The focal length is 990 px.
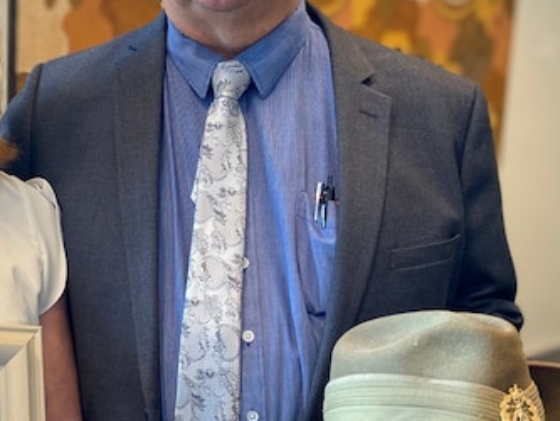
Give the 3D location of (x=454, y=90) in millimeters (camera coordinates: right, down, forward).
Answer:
(265, -187, 1594)

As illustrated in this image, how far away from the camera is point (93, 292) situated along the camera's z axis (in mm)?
1374

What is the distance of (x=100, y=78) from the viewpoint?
149cm

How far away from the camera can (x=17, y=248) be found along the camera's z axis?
4.26 ft

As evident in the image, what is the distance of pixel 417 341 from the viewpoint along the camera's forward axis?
49.9 inches

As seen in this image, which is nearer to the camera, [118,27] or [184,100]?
[184,100]

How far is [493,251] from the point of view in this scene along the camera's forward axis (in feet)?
5.28

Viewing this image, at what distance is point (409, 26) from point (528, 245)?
1351 mm

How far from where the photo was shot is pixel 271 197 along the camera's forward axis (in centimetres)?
148

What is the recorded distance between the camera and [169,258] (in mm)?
1420

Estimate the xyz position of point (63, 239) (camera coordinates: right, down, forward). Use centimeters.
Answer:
(-31, 4, 139)

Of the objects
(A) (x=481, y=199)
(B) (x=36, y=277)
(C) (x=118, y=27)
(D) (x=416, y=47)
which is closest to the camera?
(B) (x=36, y=277)

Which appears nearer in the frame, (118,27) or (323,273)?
(323,273)

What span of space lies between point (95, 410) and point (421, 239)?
20.7 inches

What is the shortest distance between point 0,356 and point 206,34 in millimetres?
611

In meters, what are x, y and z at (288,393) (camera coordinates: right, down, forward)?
(0.01, 0.25, 1.42)

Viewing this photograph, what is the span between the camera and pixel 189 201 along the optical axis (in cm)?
145

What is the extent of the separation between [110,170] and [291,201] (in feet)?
0.88

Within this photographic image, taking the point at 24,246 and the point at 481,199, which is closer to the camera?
the point at 24,246

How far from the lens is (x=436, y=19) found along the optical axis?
409cm

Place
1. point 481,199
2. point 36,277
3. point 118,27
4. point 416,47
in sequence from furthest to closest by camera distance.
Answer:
point 416,47, point 118,27, point 481,199, point 36,277

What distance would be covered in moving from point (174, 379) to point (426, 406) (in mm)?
354

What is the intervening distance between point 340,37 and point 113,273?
0.53m
